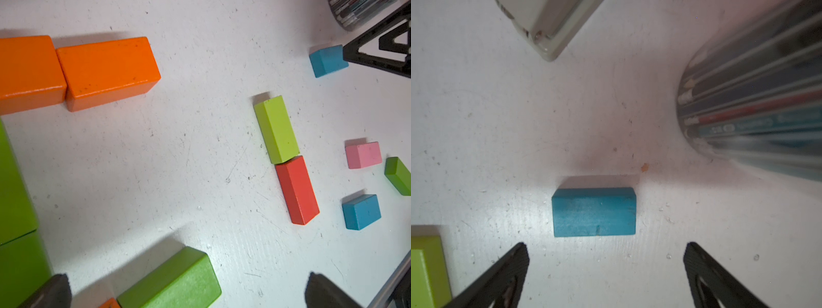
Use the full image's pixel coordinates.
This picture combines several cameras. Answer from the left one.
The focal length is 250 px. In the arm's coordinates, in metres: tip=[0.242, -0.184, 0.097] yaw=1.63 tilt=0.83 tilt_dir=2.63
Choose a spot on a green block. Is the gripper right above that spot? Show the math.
Green block: at (169, 299)
Where the gripper would land: (123, 253)
Error right in the picture ≈ 0.022 m
Error up in the picture ≈ -0.022 m
Picture right, in the arm's axes = (cos(yaw), sin(yaw)) = (cos(1.63), sin(1.63)) = (-0.059, 0.998)
Picture up, in the arm's axes = (-sin(yaw), cos(yaw)) = (-0.998, -0.059)
Move = error right × picture right + error up × picture up = 0.022 × (-0.059, 0.998) + (-0.022) × (-0.998, -0.059) = (0.021, 0.023) m
New position = tip + move = (0.242, -0.184) + (0.021, 0.023) = (0.263, -0.161) m
Distance to move = √(0.021² + 0.023²) = 0.031 m
Lined up (within 0.02 m)? 0.031 ≥ 0.02, so no
